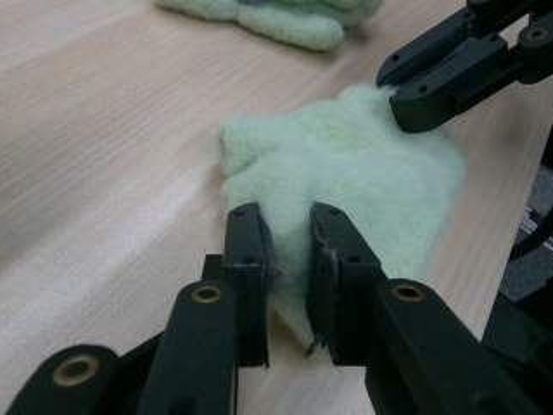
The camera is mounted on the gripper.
<question>I want to know how far point (50, 30) is from the camera. Measure in inches.</question>
<answer>Looks like 5.6 inches.</answer>
<question>For my depth test, please say which of point (367, 265) and point (38, 118) is the farther object.</question>
<answer>My answer is point (38, 118).</answer>
<question>Distance from camera: which is greater, point (362, 45) or point (372, 227)?</question>
<answer>Point (362, 45) is farther.</answer>
<question>How far from point (50, 30) is point (372, 227), in inches?</question>
<answer>That's roughly 5.6 inches.</answer>
<question>Depth to point (83, 286), please. Measure in inches.</question>
<answer>Depth: 4.0 inches.</answer>
<question>From where this photo was taken, how far away is point (33, 144), in inches?</question>
<answer>Approximately 4.6 inches.</answer>
<question>Could you work out the distance between point (83, 286) and point (362, 45), in inches?</question>
<answer>7.0 inches or so.</answer>
<question>Compute the norm of the vector from point (38, 118) to point (367, 265). Measure in inches.</question>
<answer>Around 4.6 inches.</answer>
